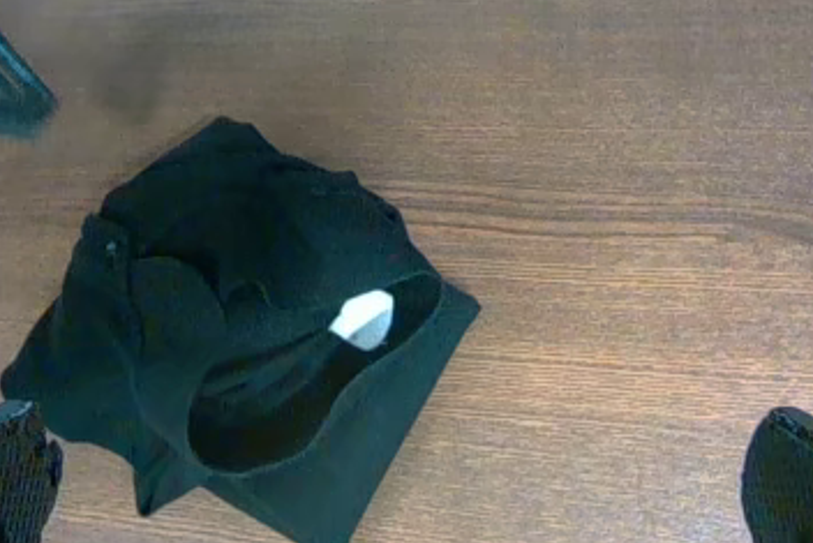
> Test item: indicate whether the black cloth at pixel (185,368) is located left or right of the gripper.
left
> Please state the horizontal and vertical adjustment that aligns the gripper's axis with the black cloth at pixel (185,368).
left by 9.9 centimeters / down by 15.5 centimeters
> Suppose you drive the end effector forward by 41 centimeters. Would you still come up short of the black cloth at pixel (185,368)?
no
